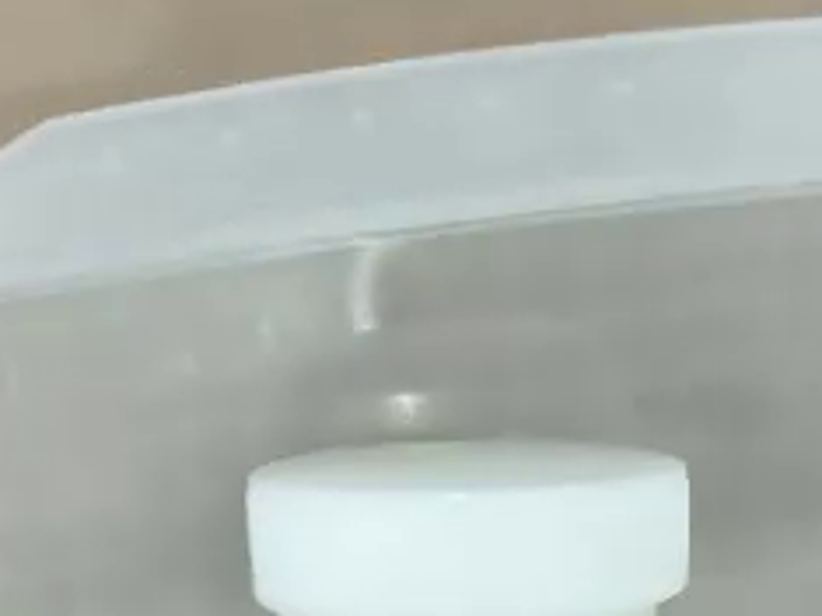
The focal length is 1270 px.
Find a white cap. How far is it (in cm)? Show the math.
Location: (407, 533)
Edges: (250, 535), (687, 535)
Size in the image = 687 − 250 = 437 px
Physical size ≈ 4.8 cm
Depth = focal length × physical size ÷ size in the image = 1270 × 4.8 ÷ 437 = 13.9 cm
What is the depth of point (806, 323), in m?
0.175
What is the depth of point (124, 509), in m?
0.183
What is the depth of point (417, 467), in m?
0.141
